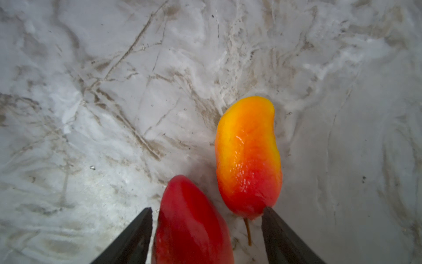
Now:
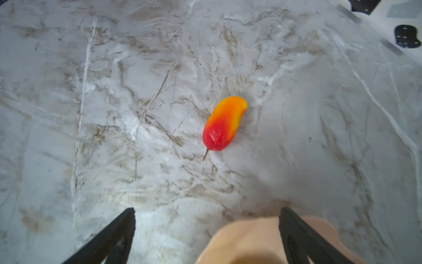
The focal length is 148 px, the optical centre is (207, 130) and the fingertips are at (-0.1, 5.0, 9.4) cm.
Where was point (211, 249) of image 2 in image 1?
out of view
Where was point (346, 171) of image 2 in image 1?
[403, 234]
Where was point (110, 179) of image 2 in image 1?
[8, 203]
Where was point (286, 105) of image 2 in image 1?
[339, 118]
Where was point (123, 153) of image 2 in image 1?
[42, 156]
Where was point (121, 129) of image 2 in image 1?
[43, 109]
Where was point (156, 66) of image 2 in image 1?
[129, 1]
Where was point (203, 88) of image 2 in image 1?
[211, 61]
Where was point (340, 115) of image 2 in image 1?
[410, 149]
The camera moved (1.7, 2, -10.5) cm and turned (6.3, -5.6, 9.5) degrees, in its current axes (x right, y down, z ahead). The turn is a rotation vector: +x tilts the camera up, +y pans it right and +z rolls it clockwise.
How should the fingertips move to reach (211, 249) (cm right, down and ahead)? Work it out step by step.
Match in image 1: out of view, so can't triangulate
Depth ~ 15.7 cm
Right of the camera ~ 0.3 cm
Down from the camera ~ 11.8 cm
From the fingertips = (right, down, depth) - fingertips = (0.3, 11.8, 15.7) - (-0.1, 5.0, 9.4) = (0.4, 6.8, 6.3) cm
Between the fingers? no
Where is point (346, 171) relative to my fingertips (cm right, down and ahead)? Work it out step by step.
Match in image 1: (403, 234)
Lens distortion: small
Without the rotation = (403, 234) rotated by (-6.3, 5.6, -9.5) degrees = (491, 236)
Disparity in x = 491 - 346 = 145 px
Pixels from centre = 491 - 207 = 284 px
Depth = (focal length * move right - pixels from centre * move ahead) / disparity = (148 * 1.7 - 284 * (-10.5)) / 145 = (251.6 - (-2982)) / 145 = 3233.6 / 145 = 22.3 cm
Right of the camera ~ 20.9 cm
Down from the camera ~ 5.8 cm
From the fingertips = (right, down, depth) - fingertips = (20.9, 5.8, 22.3) - (-0.1, 5.0, 9.4) = (21.0, 0.8, 12.9) cm
Between the fingers? no
